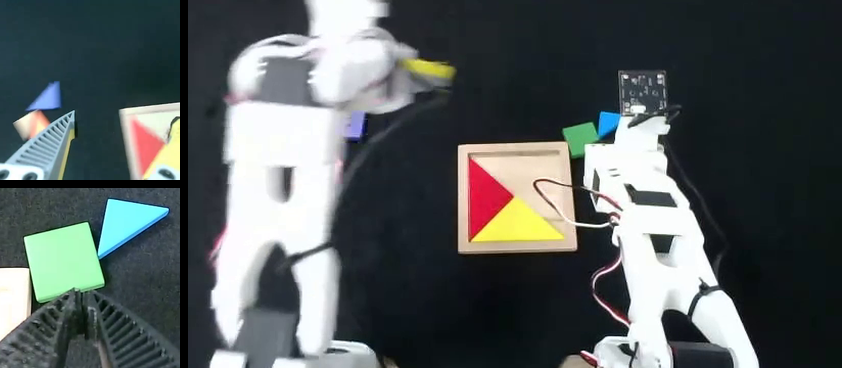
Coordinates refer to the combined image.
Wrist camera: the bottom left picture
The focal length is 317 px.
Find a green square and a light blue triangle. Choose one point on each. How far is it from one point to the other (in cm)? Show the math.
Green square: pixel (64, 261), depth: about 16.5 cm
Light blue triangle: pixel (127, 222), depth: about 17.3 cm
Gap across the image: about 3.9 cm
Depth gap = 17.3 - 16.5 = 0.8 cm
Distance = sqrt(gap across the image^2 + depth gap^2) = sqrt(3.9^2 + 0.8^2) = 4.0 cm
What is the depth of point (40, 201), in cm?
18.5
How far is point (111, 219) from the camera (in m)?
0.17
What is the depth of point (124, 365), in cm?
9.1
